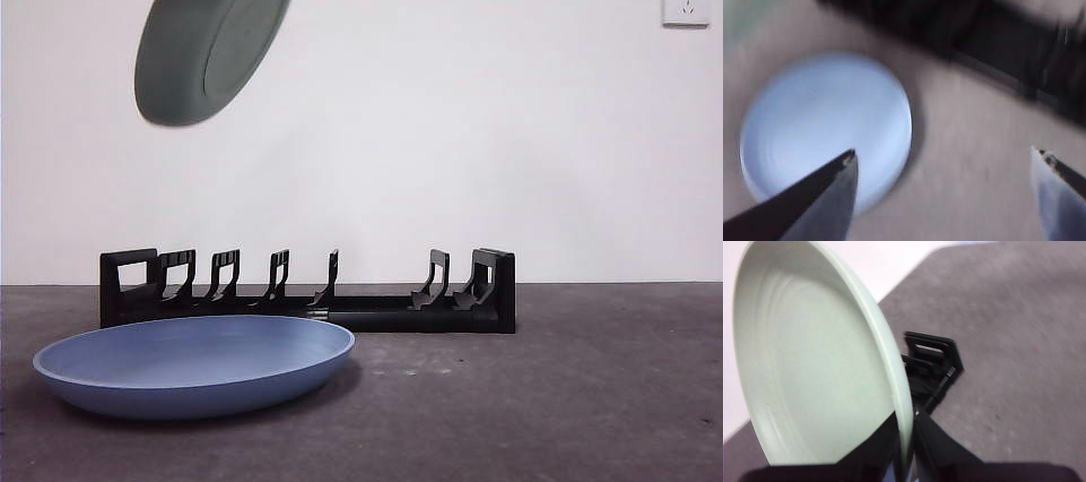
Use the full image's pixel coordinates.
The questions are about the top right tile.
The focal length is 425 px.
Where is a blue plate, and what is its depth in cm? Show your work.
Location: (827, 128)
Edges: (743, 118), (910, 143)
Size in pixels = sqrt((910 - 743)^2 + (143 - 118)^2) = 169 px
Actual size ≈ 20.5 cm
Depth = focal length * actual size / size in pixels = 425 * 20.5 / 169 = 51.6 cm
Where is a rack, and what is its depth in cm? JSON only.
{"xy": [973, 37], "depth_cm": 54.6}
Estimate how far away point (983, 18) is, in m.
0.556
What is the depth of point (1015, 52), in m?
0.532
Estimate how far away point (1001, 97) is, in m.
0.516
